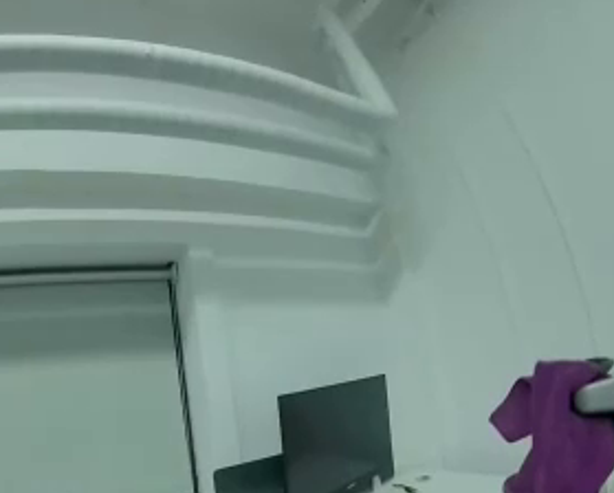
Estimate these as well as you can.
I'm wondering how far the point at (x=104, y=207) is from the point at (x=1, y=386). Measure in m.
0.742 m.
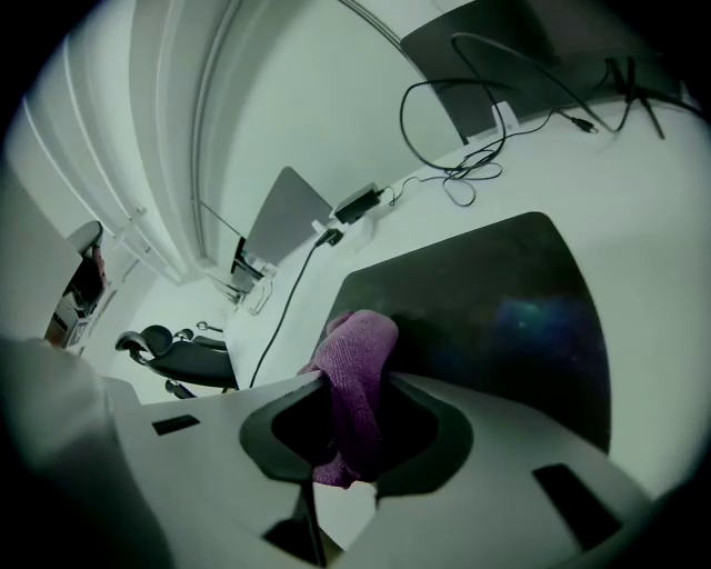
I'm wondering how far the bunched purple knit cloth at pixel (x=358, y=362) is from the point at (x=224, y=370). Measure in m.
0.630 m.
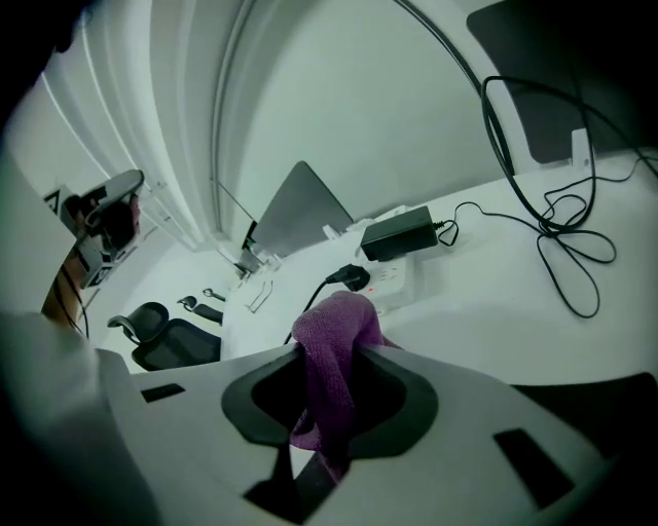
I'm wondering how far the point at (x=294, y=196) is from the cloth at pixel (x=332, y=338). Measure in m.
0.490 m.
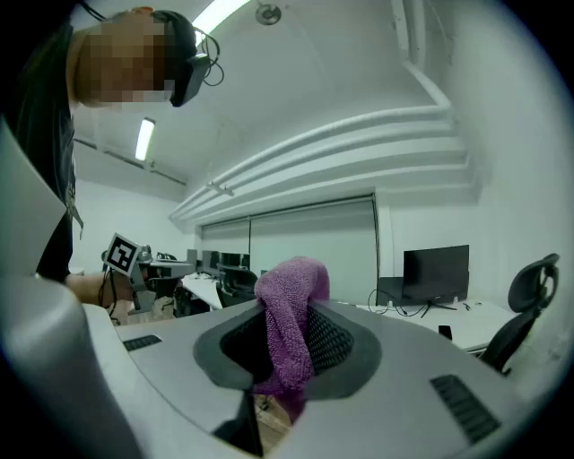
I'm wondering how far the point at (x=232, y=154) is from the purple cloth at pixel (x=288, y=305). Measure in m.
2.756 m.
